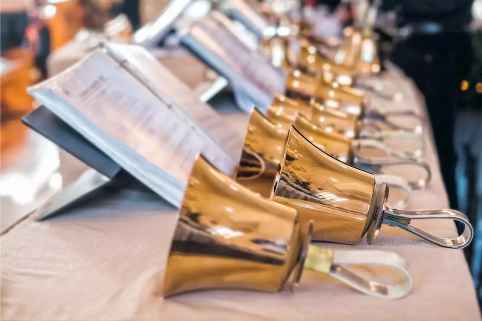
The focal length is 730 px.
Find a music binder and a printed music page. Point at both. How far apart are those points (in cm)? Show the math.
Music binder: pixel (108, 155), depth ~ 91.2 cm
Printed music page: pixel (128, 124), depth ~ 93.0 cm
Gap across the image ~ 4.5 cm
Depth gap = 93.0 - 91.2 = 1.8 cm
Straight-line distance = sqrt(gap across the image**2 + depth gap**2) = sqrt(4.5**2 + 1.8**2) = 4.8 cm
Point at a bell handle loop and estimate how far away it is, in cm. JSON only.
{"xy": [430, 214], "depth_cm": 76.1}
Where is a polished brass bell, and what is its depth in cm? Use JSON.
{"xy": [255, 244], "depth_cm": 70.3}
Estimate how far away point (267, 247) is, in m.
0.698
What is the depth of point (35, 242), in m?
0.845
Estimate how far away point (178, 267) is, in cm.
71.0
